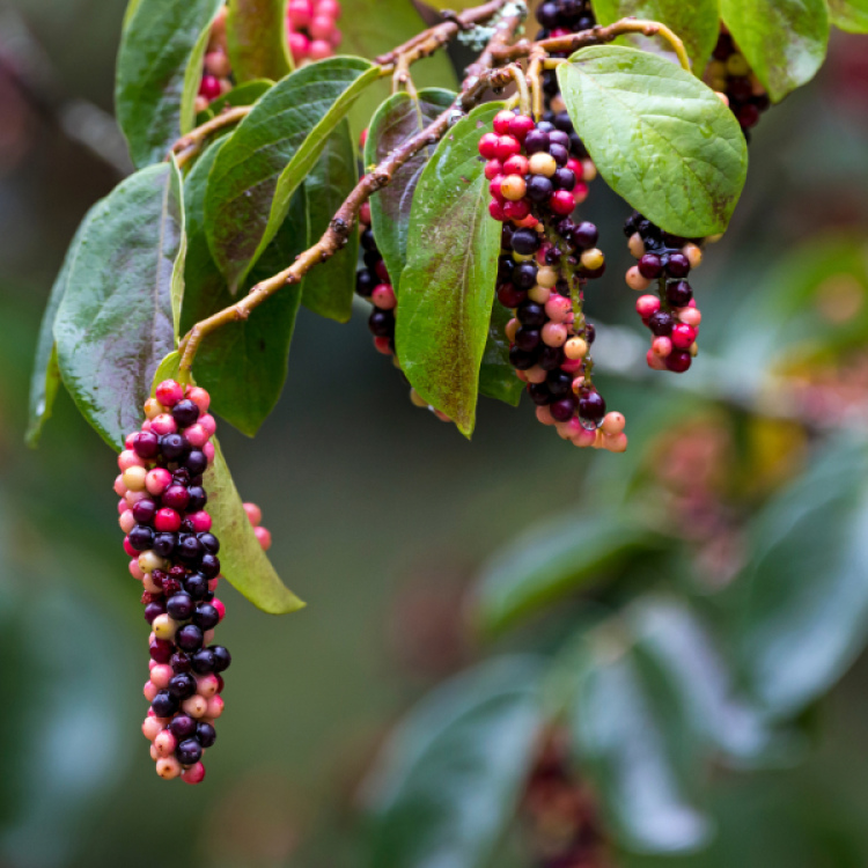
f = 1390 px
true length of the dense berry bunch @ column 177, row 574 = 10 cm
